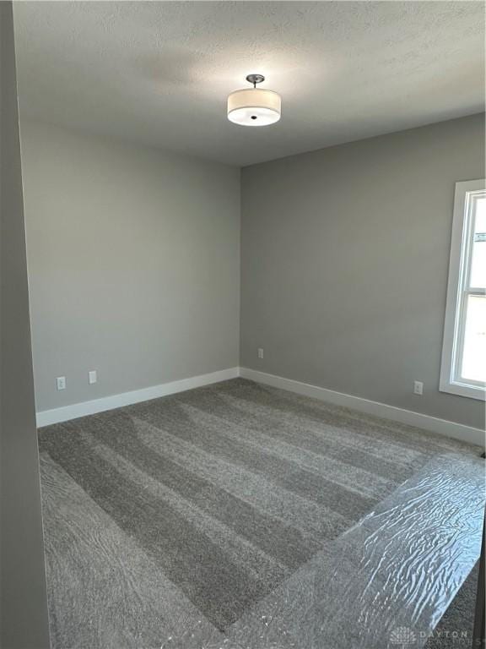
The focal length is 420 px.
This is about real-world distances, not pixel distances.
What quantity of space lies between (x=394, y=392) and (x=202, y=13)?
325cm

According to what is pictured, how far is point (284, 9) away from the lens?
1838 mm

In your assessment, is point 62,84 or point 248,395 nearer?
point 62,84

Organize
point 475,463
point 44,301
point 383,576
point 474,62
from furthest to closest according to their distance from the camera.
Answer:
point 44,301, point 475,463, point 474,62, point 383,576

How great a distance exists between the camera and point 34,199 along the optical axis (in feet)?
11.3

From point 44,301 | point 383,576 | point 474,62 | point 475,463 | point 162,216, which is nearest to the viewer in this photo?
point 383,576

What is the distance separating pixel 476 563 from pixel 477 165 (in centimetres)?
273

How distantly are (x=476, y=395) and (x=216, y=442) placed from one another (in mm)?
2124

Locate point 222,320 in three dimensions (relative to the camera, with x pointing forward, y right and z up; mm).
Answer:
(5047, -250, 46)

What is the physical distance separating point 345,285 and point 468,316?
115 cm

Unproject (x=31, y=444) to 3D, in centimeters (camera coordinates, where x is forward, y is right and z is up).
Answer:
(92, -46, -26)

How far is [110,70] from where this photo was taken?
2.42m

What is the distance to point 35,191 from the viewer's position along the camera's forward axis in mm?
3447

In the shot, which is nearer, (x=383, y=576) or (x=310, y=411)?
(x=383, y=576)

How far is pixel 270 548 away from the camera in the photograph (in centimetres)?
213

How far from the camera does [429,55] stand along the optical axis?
224 cm

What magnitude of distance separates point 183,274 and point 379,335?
2.14m

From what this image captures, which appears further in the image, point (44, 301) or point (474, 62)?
point (44, 301)

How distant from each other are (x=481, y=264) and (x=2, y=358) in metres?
3.49

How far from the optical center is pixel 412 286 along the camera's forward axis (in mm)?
3660

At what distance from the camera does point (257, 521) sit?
2.35m

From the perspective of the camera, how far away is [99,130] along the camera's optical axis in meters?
3.60

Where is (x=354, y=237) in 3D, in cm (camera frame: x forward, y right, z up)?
(402, 108, 84)
